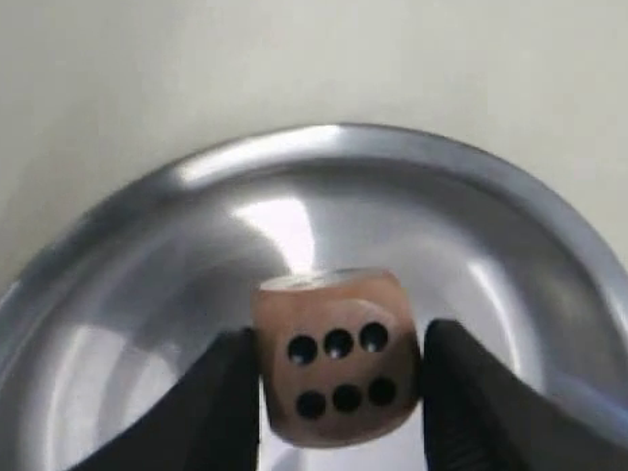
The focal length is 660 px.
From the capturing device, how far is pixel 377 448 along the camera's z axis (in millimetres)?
81

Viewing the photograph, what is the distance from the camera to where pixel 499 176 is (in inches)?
6.61

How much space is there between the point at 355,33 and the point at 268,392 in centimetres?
13.0

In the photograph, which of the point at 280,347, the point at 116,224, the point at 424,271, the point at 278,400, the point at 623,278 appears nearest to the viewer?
the point at 278,400

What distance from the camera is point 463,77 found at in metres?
0.201

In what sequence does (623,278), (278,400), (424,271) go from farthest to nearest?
1. (424,271)
2. (623,278)
3. (278,400)

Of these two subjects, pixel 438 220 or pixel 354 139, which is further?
pixel 438 220

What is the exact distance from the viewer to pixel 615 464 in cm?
7.1

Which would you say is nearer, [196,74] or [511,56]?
[196,74]

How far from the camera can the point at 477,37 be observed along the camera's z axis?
20.1cm

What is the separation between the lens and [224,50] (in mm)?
182

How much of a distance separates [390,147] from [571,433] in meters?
0.094

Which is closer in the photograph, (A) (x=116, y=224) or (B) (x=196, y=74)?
(A) (x=116, y=224)

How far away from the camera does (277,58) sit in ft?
0.610

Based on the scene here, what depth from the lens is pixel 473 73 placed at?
7.96 inches

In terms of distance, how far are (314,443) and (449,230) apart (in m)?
0.128

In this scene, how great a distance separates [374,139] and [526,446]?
0.325 feet

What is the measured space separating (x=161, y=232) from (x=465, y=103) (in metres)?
0.099

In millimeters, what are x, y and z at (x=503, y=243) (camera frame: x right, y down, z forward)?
(53, 2, 187)

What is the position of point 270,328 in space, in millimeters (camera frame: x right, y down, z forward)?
(-7, 16, 115)

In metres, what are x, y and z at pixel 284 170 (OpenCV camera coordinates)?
(-0.008, -0.017, 0.172)

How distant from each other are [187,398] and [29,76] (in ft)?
0.384

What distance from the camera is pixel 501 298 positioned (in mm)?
206
